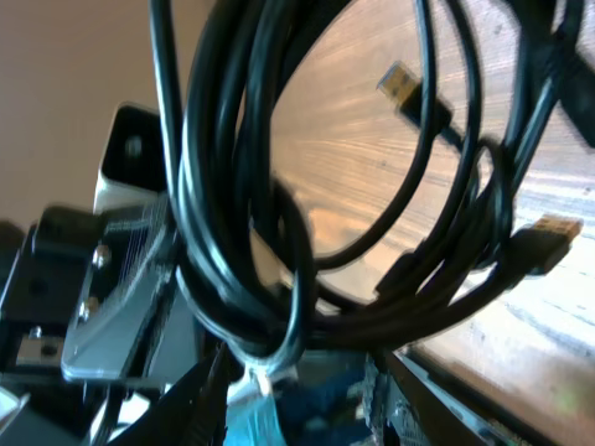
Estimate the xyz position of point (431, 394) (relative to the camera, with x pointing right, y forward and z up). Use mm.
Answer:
(24, 70, -30)

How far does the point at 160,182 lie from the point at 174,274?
9.4 cm

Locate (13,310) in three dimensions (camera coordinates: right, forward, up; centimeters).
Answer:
(-11.0, 15.6, -3.4)

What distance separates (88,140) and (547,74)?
0.657m

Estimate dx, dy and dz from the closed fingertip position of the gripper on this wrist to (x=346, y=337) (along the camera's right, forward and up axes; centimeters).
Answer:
(1.1, 0.3, 0.7)

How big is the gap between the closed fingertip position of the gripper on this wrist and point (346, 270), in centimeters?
45.0

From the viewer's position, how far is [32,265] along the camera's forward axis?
0.163m

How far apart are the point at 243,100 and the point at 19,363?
14.1 centimetres

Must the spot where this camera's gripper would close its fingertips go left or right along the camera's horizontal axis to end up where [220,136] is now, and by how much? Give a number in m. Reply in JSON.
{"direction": "left", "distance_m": 0.017}

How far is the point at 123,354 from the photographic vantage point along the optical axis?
0.446 feet

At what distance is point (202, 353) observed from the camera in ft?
0.475

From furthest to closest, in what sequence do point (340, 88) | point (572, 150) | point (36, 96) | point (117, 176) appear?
point (36, 96), point (340, 88), point (572, 150), point (117, 176)

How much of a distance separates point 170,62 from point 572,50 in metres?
0.097

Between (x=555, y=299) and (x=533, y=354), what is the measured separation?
0.191ft

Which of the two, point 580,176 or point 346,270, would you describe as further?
point 346,270

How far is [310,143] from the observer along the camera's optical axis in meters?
0.501

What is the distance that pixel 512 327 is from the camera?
0.306 m

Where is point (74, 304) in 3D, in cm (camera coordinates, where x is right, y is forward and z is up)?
(-9.1, 16.6, -3.3)

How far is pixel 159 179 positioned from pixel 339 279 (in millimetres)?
407

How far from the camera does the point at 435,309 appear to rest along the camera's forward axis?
0.350ft

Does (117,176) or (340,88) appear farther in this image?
(340,88)

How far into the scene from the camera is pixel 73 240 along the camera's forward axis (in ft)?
0.540

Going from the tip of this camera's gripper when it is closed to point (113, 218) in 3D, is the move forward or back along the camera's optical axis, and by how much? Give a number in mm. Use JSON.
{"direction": "forward", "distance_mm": 64}

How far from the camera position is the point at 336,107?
420mm

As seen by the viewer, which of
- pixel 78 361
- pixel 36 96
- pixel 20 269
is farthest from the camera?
pixel 36 96

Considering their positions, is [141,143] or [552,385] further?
[552,385]

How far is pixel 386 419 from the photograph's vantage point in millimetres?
80
